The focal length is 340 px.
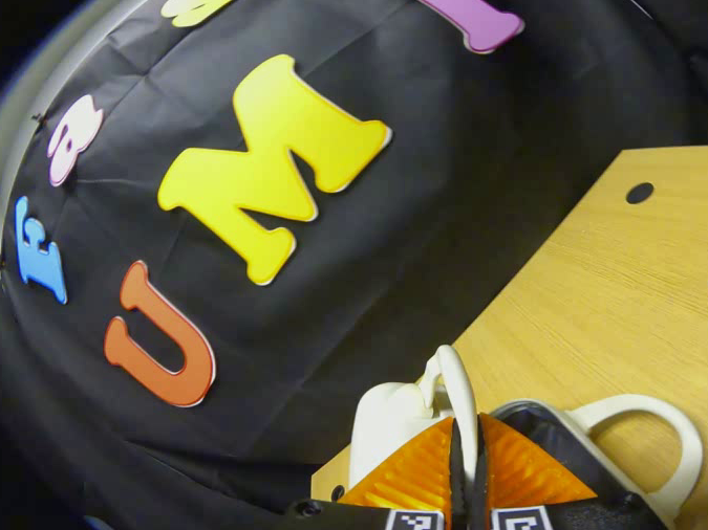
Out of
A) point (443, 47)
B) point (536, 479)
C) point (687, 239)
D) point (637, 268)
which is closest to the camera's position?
point (536, 479)

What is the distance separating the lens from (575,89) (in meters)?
0.410

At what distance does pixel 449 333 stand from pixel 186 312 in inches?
19.48

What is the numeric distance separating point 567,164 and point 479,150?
0.523ft

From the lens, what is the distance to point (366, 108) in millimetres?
466

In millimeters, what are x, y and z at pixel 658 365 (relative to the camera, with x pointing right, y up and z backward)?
(276, -111, -202)

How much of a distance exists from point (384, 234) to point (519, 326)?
259mm

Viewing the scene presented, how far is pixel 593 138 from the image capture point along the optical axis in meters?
0.426

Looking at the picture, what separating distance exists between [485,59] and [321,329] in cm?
57.6

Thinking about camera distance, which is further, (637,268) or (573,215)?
(573,215)

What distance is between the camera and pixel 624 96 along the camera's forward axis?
0.389 meters

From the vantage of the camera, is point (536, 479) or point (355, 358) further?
point (355, 358)

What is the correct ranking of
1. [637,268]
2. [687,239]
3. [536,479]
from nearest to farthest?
[536,479] < [687,239] < [637,268]

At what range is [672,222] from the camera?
0.277 meters

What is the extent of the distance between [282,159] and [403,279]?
288 millimetres

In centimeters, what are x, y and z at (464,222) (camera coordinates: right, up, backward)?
(16.6, 7.5, -48.6)

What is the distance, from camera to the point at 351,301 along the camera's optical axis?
0.530 metres

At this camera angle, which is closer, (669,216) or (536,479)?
(536,479)

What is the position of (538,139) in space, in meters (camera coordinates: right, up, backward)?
(0.279, 0.239, -0.442)

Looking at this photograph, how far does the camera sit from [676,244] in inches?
10.10

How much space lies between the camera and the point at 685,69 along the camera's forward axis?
311mm

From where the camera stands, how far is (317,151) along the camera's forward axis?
48.8 cm

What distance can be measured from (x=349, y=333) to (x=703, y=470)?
517 mm
